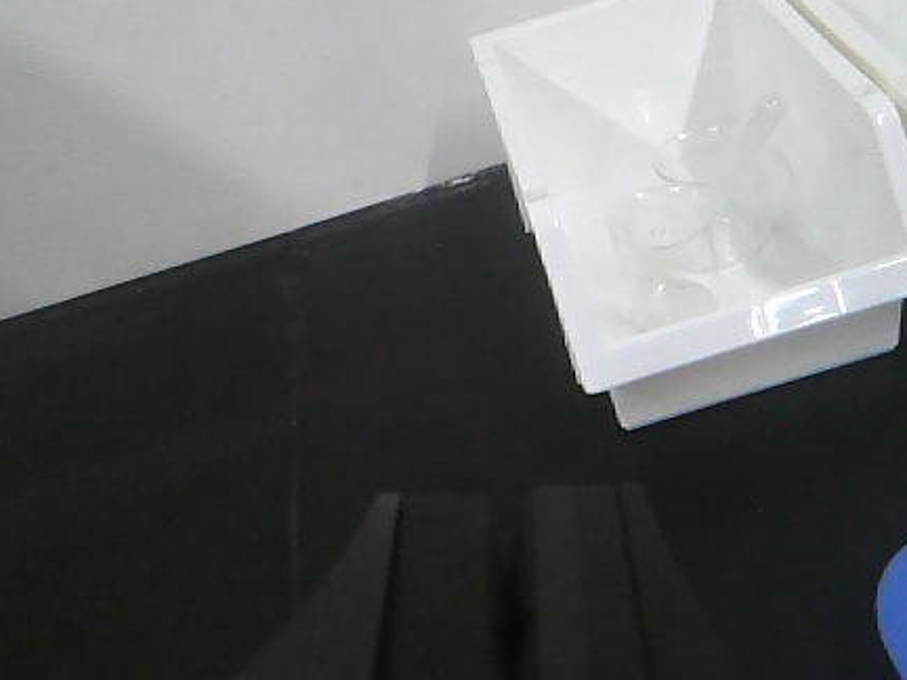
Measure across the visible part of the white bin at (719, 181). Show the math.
True size ≈ 15.4 cm
Opposite edges: (536, 240), (898, 124)
Apparent size = sqrt((898 - 536)^2 + (240 - 124)^2) = 380 px
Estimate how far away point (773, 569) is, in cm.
40.3
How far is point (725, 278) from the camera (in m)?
0.534
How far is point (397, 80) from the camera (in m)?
0.646
